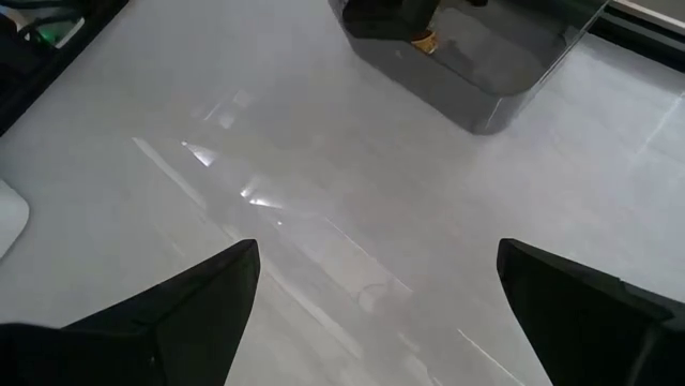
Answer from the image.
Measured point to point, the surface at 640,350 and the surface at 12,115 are 0.63 m apart.
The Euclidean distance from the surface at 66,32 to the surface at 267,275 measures 0.43 m.
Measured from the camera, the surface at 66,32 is 0.44 m away.
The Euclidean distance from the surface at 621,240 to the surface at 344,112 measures 0.25 m.
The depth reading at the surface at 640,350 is 0.06 m.
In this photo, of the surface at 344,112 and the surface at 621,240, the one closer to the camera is the surface at 621,240.
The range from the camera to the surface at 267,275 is 0.31 m.
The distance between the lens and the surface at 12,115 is 0.44 m.
